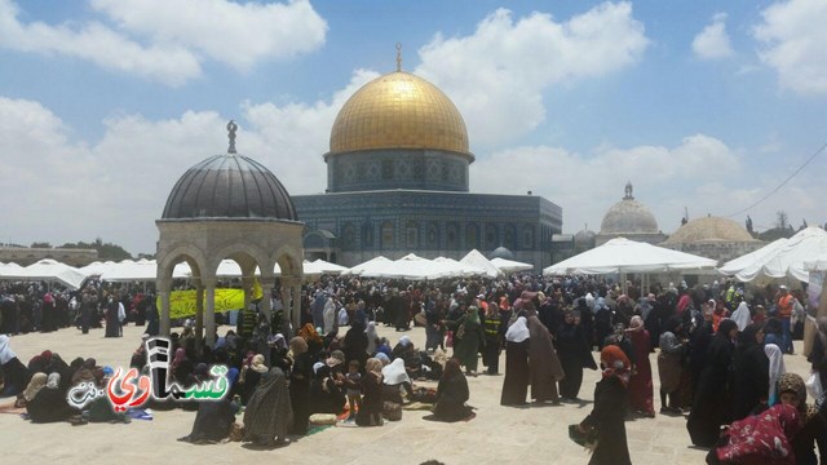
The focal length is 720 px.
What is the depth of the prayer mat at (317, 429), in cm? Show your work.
Edge pixels: (307, 432), (332, 425)
Real span ~ 30.1 cm
Apparent span = sqrt((332 - 307)**2 + (432 - 425)**2) = 26 px
Distance = focal length * real span / apparent span = 720 * 30.1 / 26 = 833.5 cm
